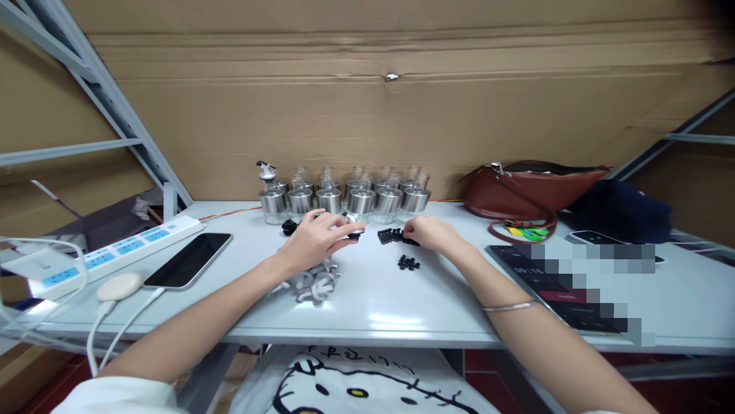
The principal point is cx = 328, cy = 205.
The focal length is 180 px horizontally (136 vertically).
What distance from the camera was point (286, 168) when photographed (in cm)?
47.1

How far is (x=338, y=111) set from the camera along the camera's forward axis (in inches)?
15.22

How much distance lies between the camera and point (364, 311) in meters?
0.249

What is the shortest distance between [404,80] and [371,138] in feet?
0.457

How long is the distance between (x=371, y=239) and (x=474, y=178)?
0.317 m

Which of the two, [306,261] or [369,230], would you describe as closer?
[306,261]

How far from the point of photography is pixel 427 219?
12.44 inches

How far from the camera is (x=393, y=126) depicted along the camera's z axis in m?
0.401

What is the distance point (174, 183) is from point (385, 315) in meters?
0.624

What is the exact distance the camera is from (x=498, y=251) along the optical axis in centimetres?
33.6

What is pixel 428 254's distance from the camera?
1.104ft

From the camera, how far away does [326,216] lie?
26.0 cm

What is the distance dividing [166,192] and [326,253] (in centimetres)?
52.3

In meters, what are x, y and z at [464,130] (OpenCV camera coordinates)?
(0.294, -0.214, 0.390)

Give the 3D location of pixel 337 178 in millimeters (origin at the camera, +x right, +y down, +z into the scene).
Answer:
(25, -98, 486)

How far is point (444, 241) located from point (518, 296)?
0.101m

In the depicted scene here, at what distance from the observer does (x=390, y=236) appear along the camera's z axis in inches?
15.19

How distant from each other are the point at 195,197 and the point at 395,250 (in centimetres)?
58.8

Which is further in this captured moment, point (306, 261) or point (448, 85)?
point (448, 85)

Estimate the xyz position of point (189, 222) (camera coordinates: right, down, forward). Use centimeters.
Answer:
(-31.1, 5.0, 40.6)
